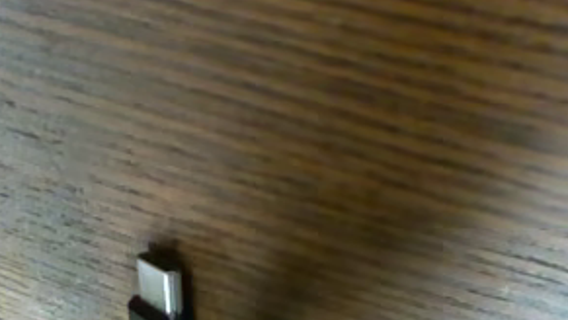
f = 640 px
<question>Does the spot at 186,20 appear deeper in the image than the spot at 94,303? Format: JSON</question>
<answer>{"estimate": false}</answer>
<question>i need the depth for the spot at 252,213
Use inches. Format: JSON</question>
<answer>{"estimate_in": 3.1}</answer>
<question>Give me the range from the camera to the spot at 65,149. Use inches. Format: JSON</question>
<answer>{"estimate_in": 3.2}</answer>
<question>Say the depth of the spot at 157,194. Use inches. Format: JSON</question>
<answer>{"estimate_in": 3.2}</answer>
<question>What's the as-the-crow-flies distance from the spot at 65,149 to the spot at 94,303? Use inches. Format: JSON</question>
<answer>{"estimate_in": 1.1}</answer>
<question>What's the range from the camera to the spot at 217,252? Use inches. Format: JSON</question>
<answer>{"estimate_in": 3.3}</answer>
